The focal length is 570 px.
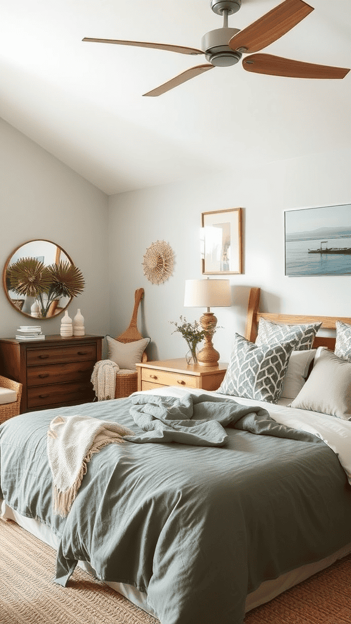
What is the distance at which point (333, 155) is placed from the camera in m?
3.95

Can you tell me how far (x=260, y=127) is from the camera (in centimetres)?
399

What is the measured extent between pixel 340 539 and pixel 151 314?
337 centimetres

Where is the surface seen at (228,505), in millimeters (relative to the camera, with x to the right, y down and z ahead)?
(189, 693, 2029)

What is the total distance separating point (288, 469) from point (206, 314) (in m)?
2.38

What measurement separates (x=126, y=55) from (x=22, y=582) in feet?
10.2

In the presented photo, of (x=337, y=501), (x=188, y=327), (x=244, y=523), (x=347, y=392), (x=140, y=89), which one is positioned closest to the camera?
(x=244, y=523)

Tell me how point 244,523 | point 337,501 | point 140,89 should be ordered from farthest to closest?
point 140,89, point 337,501, point 244,523

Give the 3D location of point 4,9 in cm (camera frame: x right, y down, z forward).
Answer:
(-107, -189, 354)

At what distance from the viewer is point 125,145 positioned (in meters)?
4.91

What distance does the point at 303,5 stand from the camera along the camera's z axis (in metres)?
1.95

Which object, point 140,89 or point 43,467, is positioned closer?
point 43,467

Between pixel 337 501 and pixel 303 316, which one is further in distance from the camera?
pixel 303 316

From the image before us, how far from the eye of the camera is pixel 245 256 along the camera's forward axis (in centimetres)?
462

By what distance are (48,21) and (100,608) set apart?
130 inches

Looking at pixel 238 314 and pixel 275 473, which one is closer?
pixel 275 473

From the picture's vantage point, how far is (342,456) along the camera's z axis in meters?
2.54

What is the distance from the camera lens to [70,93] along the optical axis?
4.39m

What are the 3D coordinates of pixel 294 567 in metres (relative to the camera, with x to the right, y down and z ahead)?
(0.47, 1.01, 2.25)

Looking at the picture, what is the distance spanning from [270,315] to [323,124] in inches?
56.4

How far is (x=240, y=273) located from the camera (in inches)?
183

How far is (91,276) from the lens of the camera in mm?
5887

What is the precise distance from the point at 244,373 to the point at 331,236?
1.21 m
